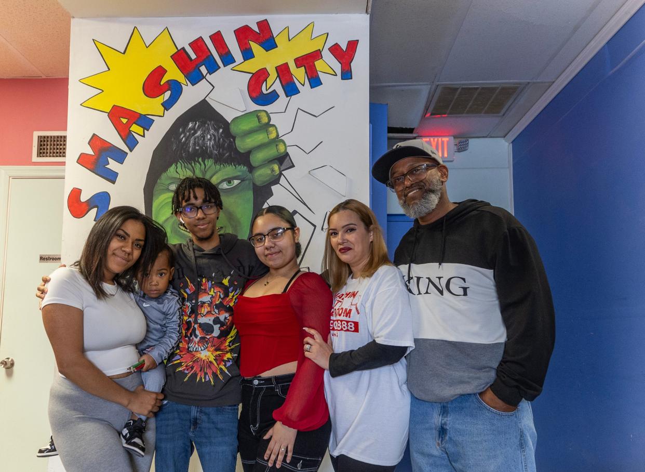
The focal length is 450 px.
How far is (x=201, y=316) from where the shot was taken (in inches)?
74.9

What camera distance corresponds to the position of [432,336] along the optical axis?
64.9 inches

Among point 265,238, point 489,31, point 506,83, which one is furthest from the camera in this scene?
point 506,83

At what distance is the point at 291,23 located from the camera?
102 inches

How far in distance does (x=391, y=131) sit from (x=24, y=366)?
13.1 feet

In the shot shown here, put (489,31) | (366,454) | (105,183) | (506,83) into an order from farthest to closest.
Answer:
1. (506,83)
2. (489,31)
3. (105,183)
4. (366,454)

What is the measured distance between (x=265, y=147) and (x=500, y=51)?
2.13 m

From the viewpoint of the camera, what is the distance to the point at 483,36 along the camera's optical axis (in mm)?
3250

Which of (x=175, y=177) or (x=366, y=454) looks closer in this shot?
(x=366, y=454)

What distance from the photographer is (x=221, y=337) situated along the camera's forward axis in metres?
1.89

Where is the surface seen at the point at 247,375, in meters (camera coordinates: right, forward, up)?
(-0.29, 1.76, -0.54)

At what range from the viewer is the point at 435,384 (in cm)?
160

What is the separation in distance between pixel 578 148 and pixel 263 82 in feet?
8.20

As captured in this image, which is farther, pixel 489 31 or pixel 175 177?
pixel 489 31

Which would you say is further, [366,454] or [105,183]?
[105,183]

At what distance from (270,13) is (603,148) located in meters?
2.40

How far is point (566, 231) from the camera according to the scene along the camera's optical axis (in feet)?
11.9

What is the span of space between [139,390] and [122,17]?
6.93 ft

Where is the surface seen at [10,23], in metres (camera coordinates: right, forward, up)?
(-2.08, 2.99, 1.41)

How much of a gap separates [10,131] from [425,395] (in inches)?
151

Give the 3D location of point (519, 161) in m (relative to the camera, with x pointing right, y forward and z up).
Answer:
(2.10, 4.80, 0.79)

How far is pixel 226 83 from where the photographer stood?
259cm

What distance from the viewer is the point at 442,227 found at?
1798mm
